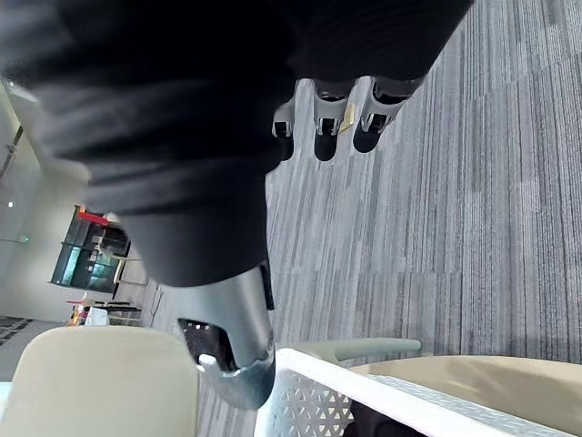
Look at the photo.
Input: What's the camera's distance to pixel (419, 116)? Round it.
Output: 87 cm
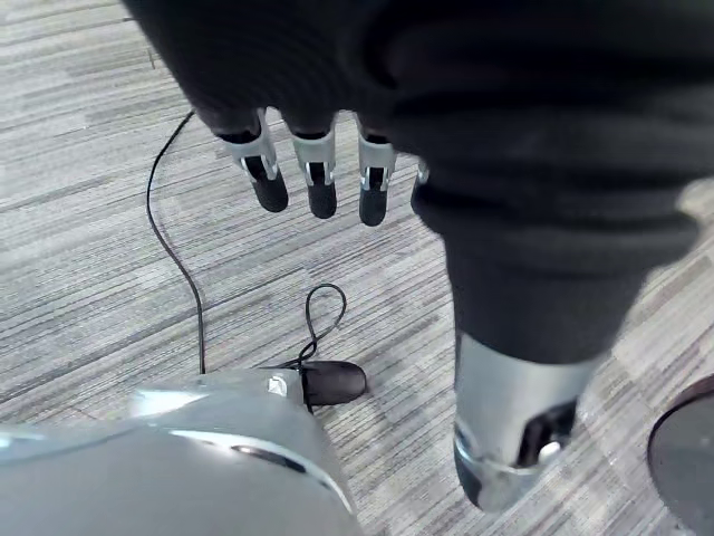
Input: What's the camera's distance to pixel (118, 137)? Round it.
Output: 59 cm
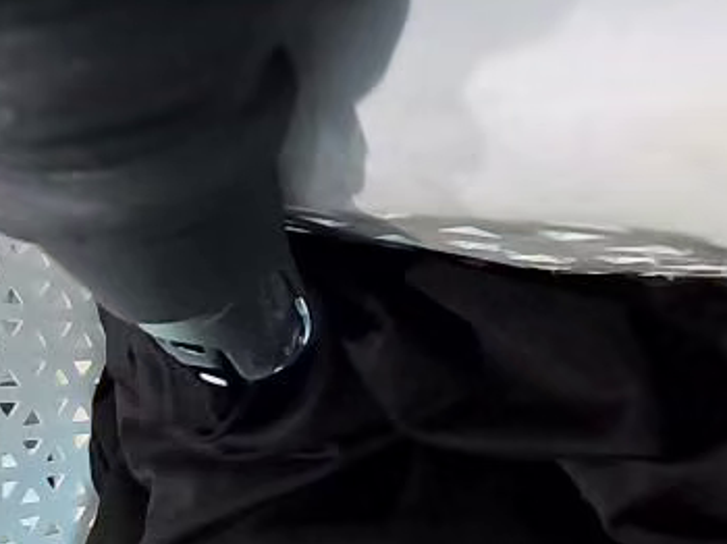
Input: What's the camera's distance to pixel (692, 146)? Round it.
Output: 6 cm
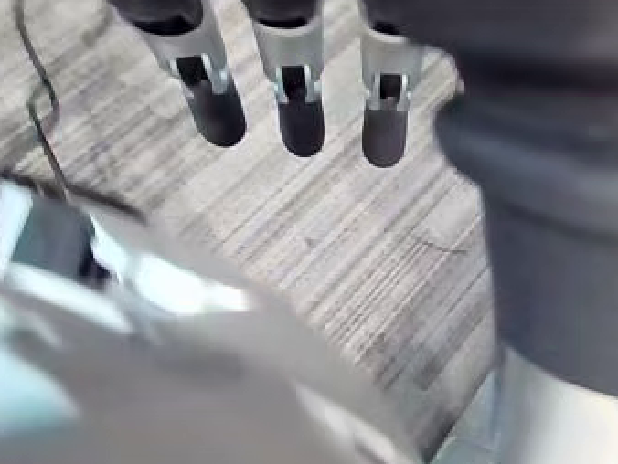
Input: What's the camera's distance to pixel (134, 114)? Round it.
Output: 62 cm
